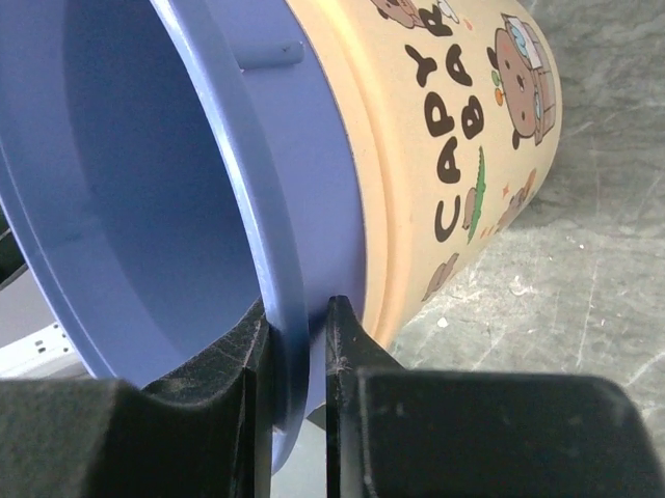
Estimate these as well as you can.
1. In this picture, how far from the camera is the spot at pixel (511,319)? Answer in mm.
About 389 millimetres.
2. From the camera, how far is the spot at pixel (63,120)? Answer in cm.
About 25.7 centimetres.
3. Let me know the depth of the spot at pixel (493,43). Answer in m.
About 0.218 metres.
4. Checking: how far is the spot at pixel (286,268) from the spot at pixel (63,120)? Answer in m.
About 0.219 metres.
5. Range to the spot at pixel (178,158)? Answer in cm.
About 28.4 centimetres.
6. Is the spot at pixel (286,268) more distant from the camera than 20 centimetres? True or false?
False.
